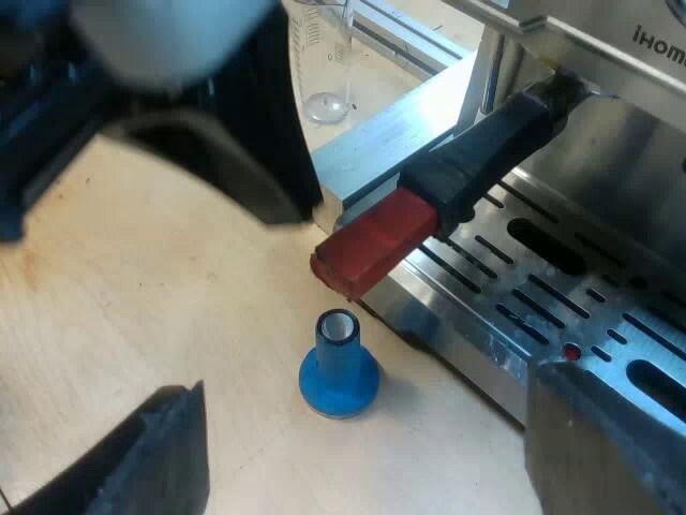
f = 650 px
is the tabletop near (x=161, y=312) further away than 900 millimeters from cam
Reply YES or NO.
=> NO.
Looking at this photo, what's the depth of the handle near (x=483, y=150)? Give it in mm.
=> Somewhere near 261 millimeters.
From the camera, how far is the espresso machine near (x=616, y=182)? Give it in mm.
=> 401 millimeters from the camera.
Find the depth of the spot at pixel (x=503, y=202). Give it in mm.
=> Roughly 434 millimeters from the viewpoint.
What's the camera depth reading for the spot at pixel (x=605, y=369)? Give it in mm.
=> That's 361 millimeters.
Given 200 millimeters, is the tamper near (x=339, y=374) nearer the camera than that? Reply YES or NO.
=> NO.
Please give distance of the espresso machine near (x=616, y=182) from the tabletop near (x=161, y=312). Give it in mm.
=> Roughly 307 millimeters.
